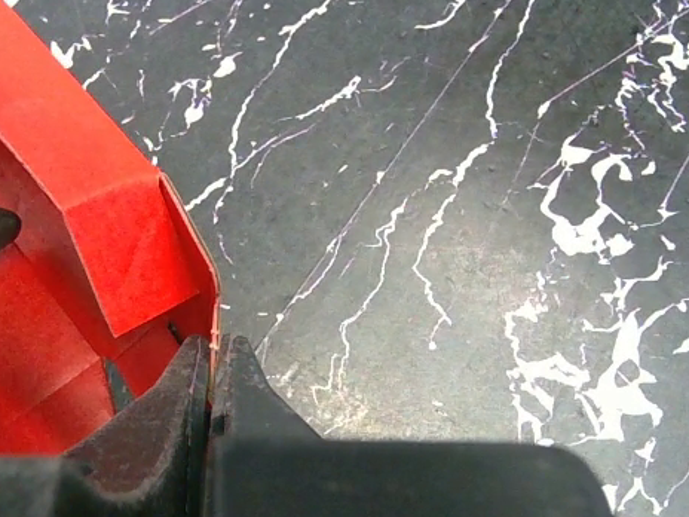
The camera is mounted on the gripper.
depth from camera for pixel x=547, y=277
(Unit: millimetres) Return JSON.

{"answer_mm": 215}

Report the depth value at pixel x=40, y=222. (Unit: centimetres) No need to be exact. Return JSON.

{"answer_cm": 19}

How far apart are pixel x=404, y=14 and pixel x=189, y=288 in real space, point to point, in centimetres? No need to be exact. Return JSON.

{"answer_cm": 16}

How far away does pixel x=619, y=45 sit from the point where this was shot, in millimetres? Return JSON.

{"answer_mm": 247}

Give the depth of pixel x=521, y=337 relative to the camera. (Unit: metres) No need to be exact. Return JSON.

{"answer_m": 0.21}

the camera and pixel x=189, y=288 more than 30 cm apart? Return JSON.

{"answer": false}

